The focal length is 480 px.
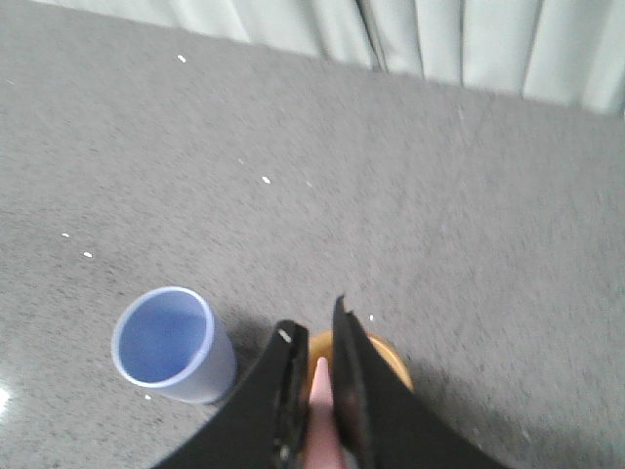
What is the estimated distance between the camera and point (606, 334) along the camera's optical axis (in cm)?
41.8

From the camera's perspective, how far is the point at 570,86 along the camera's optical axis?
53.8cm

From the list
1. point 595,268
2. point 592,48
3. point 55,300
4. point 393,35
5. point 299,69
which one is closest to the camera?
point 595,268

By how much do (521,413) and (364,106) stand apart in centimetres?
38.8

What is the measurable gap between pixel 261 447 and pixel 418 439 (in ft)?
0.071

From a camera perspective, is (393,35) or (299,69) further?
(299,69)

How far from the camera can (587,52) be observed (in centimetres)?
49.8

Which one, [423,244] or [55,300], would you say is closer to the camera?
[423,244]

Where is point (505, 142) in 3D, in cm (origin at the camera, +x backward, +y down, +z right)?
(-54.8, -9.2, 22.2)

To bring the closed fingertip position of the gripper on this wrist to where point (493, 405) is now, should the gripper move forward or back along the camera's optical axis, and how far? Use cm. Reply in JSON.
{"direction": "forward", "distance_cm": 28.4}

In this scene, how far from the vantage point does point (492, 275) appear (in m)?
0.464

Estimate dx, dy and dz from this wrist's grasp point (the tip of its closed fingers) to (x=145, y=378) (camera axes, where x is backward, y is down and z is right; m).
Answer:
(-0.260, 0.089, -0.130)

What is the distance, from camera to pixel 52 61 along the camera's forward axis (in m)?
0.776

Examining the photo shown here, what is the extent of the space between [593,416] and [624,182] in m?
0.246

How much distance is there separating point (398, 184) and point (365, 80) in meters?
0.176

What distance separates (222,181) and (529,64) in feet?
1.226

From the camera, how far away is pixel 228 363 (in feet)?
1.345

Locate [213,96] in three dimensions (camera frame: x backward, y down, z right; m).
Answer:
(-0.671, -0.176, -0.134)

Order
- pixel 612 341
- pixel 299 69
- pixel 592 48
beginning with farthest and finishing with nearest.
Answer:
pixel 299 69
pixel 592 48
pixel 612 341

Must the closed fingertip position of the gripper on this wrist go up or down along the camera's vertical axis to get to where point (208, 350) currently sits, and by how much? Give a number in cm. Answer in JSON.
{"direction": "down", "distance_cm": 6.2}

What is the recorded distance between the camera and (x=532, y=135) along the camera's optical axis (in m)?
0.547

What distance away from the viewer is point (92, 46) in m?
0.780

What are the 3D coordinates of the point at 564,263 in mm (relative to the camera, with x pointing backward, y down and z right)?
(-460, 38, 242)

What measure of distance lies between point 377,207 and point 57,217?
0.390 metres

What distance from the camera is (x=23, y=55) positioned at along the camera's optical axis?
2.623ft

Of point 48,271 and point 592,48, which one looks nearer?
point 592,48

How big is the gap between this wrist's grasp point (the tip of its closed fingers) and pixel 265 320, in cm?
36.8
